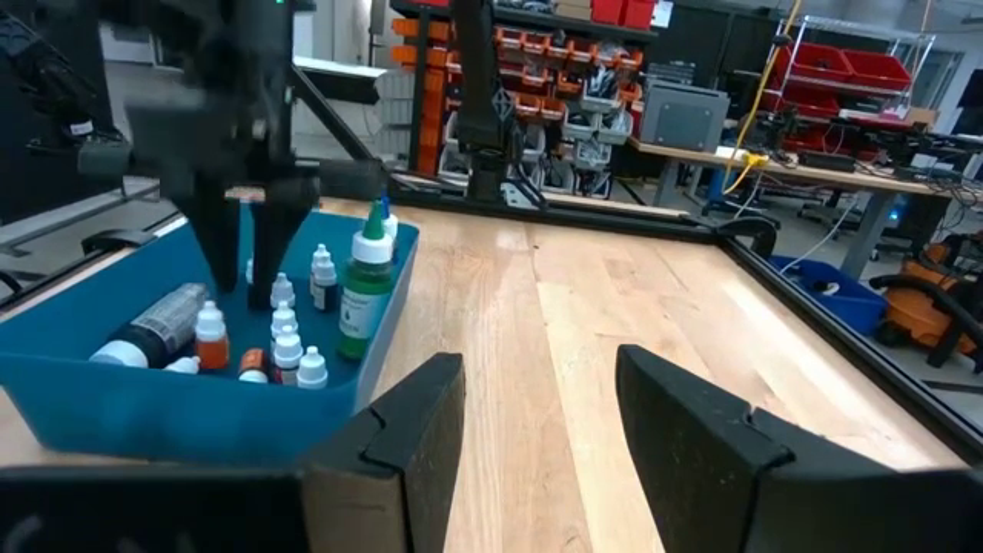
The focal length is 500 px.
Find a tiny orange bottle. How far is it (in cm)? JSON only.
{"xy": [209, 329], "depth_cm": 31.4}
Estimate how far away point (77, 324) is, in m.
0.293
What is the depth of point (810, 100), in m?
3.555
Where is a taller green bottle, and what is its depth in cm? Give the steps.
Pixel: (370, 281)
Edge pixels: (357, 360), (380, 204)
Apparent span = √((380 − 357)² + (360 − 204)²) = 158 px
Actual span ≈ 11.8 cm
Depth = focal length × actual span / apparent span = 500 × 11.8 / 158 = 37.3 cm
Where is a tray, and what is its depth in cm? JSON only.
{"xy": [108, 409], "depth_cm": 23.5}
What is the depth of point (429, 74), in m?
2.500
